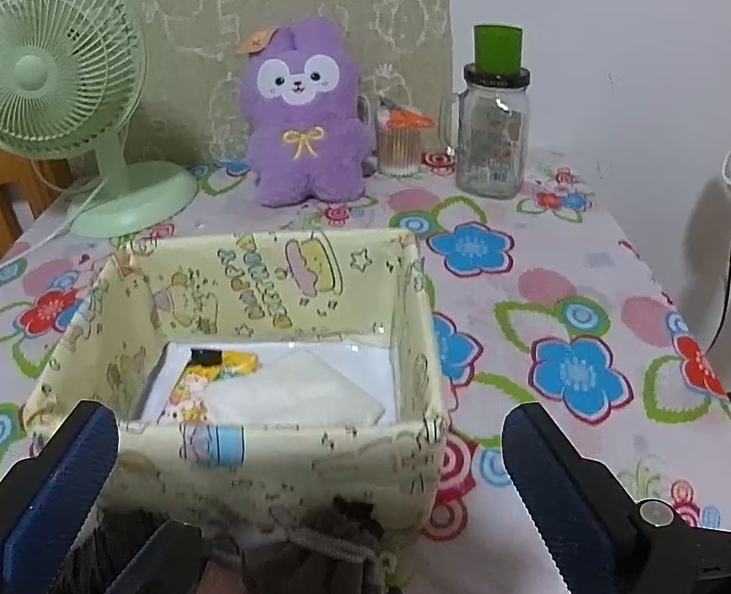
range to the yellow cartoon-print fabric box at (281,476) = 0.21 metres.
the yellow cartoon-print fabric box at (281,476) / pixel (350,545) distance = 0.04 metres.
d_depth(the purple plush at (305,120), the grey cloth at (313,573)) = 0.32 metres.
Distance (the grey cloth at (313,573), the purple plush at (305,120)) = 0.44 metres.
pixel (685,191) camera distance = 0.68 metres.
